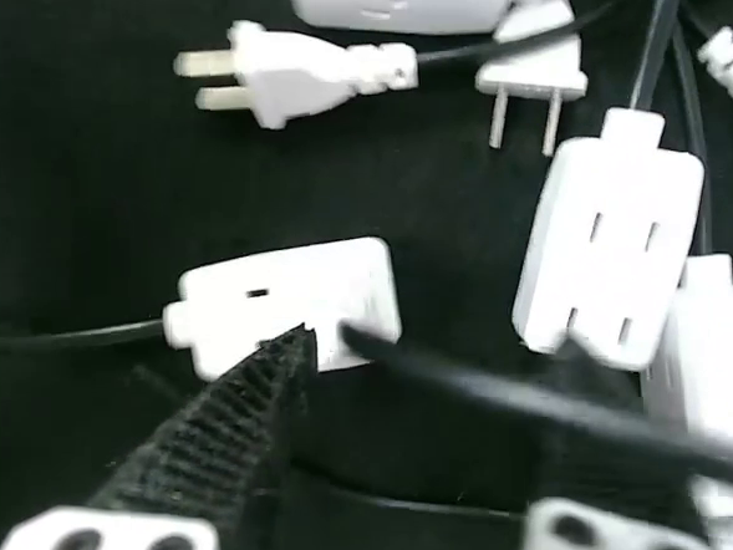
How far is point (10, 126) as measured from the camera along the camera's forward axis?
0.148m

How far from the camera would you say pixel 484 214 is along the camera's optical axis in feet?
0.471

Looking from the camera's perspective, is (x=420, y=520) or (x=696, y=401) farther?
(x=420, y=520)

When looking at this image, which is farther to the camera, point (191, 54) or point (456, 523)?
point (456, 523)

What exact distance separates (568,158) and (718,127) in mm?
46

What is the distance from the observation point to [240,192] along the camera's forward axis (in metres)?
0.146

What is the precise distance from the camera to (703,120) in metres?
0.139

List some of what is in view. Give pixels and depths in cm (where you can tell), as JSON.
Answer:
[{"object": "corded plug", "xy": [301, 76], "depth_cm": 12.5}, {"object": "short plug", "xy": [534, 76], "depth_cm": 13.0}, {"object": "white socket block", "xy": [283, 298], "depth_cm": 13.5}, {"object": "black cable", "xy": [469, 382]}]

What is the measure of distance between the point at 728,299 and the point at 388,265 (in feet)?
0.240

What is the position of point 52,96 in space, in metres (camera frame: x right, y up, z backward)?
(-0.082, 0.046, -0.147)

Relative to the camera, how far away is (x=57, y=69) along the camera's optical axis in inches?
5.75

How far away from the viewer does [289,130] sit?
14.4 cm

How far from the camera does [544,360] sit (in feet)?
0.474

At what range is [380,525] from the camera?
15.2 cm

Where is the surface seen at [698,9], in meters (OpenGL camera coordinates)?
(0.080, 0.064, -0.137)

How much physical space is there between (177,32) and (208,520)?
0.388 ft

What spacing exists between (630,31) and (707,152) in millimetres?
35
